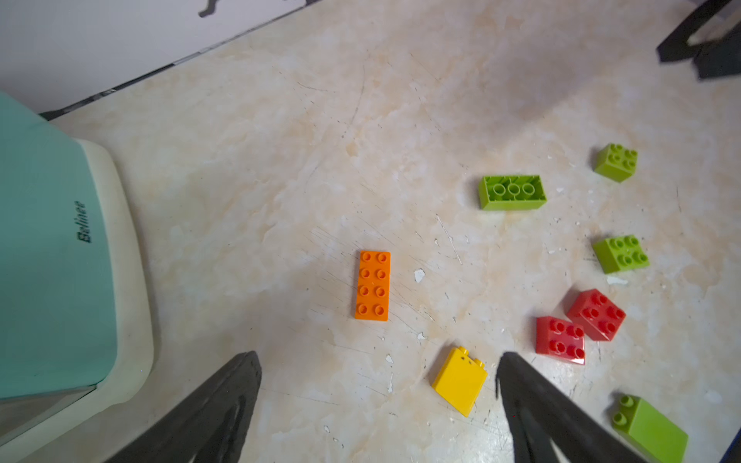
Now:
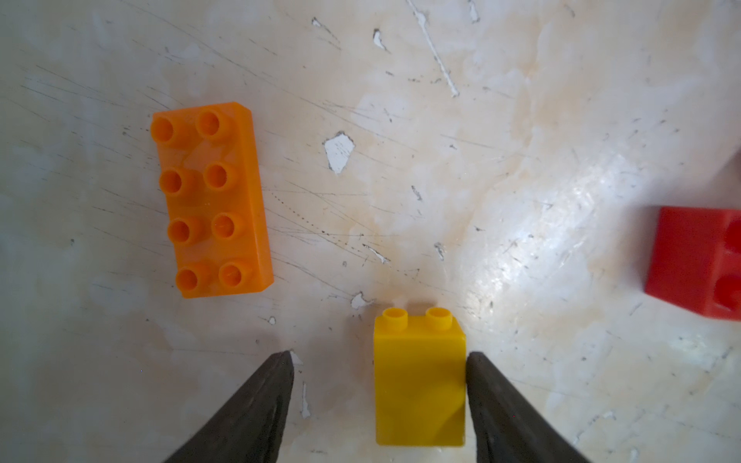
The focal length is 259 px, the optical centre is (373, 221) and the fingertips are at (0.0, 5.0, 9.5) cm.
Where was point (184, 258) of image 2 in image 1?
[363, 300]
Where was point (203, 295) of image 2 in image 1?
[364, 318]
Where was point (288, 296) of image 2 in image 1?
[391, 328]
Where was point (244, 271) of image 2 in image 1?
[384, 310]
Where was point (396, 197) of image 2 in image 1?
[438, 295]
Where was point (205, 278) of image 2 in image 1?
[369, 310]
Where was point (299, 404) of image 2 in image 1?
[388, 384]
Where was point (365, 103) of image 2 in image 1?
[430, 260]
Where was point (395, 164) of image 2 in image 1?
[439, 283]
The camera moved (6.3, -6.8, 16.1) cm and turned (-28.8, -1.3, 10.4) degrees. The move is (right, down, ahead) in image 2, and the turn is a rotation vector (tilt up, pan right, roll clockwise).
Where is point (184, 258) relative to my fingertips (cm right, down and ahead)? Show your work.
Same point in image 1: (363, 300)
Lens distortion: small
Corrected for the turn = (363, 300) rotated by (28.8, 1.3, -10.4) degrees = (371, 167)
Disparity in x = 371 - 184 = 187 px
Pixels from centre = 371 - 373 = -2 px
Depth = (focal length × move right - pixels from centre × move ahead) / disparity = (259 × 6.3 - (-2) × 16.1) / 187 = (1631.7 - (-32.2)) / 187 = 1663.9 / 187 = 8.9 cm
Right of the camera = (x - centre x) × depth / focal length = (184 - 373) × 8.9 / 259 = -6.5 cm
Down from the camera = (y - centre y) × depth / focal length = (258 - 221) × 8.9 / 259 = 1.3 cm
Offset = (right, down, depth) - fingertips = (-6.5, 1.3, 8.9) - (0.0, 5.0, 9.5) = (-6.5, -3.7, -0.6) cm
Is that point where the fingertips would close? no
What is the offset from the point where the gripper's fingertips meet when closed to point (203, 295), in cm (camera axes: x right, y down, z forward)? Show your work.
Same point in image 1: (364, 318)
Lens distortion: small
Corrected for the turn = (364, 318) rotated by (28.8, 1.3, -10.4) degrees = (375, 184)
Disparity in x = 375 - 203 = 172 px
Pixels from centre = 375 - 373 = 2 px
Depth = (focal length × move right - pixels from centre × move ahead) / disparity = (259 × 6.3 - 2 × 16.1) / 172 = (1631.7 - 32.2) / 172 = 1599.5 / 172 = 9.3 cm
Right of the camera ≈ -6.1 cm
Down from the camera ≈ 2.5 cm
Offset = (right, down, depth) - fingertips = (-6.1, 2.5, 9.3) - (0.0, 5.0, 9.5) = (-6.1, -2.5, -0.2) cm
Is that point where the fingertips would close? no
